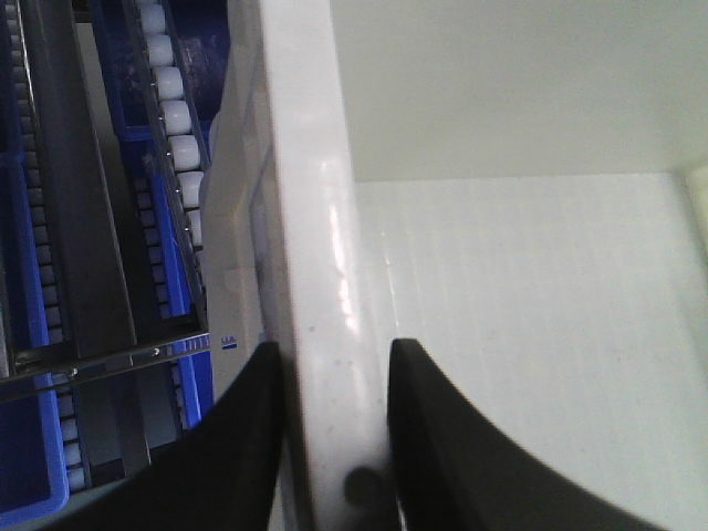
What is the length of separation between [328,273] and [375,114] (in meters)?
0.20

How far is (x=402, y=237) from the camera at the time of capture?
34.0cm

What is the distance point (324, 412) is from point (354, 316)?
0.057ft

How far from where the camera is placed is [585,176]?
374 mm

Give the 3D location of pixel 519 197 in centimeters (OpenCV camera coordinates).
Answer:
(11.6, -2.9, 35.4)

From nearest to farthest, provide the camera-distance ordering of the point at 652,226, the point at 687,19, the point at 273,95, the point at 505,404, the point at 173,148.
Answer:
the point at 273,95, the point at 687,19, the point at 505,404, the point at 652,226, the point at 173,148

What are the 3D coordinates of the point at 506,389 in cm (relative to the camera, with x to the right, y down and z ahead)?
(9.7, 8.6, 31.9)

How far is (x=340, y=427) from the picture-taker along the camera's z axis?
0.09 metres

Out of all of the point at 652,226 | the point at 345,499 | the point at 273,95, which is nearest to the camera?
the point at 345,499

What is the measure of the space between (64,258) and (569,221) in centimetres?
35.9

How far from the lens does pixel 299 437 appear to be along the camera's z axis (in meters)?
0.09

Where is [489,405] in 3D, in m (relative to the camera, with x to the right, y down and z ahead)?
(0.088, 0.096, 0.321)

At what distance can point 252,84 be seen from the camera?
0.12 metres

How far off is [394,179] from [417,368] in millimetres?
257

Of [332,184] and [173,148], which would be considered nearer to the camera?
[332,184]

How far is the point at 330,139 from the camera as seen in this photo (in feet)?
0.36

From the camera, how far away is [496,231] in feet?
1.13

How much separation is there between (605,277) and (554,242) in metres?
0.04

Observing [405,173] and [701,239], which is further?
[701,239]

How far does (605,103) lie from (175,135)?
1.095ft

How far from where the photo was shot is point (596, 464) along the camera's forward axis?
0.35 metres

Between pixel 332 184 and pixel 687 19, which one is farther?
pixel 687 19

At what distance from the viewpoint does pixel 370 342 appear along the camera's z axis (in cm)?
9.7
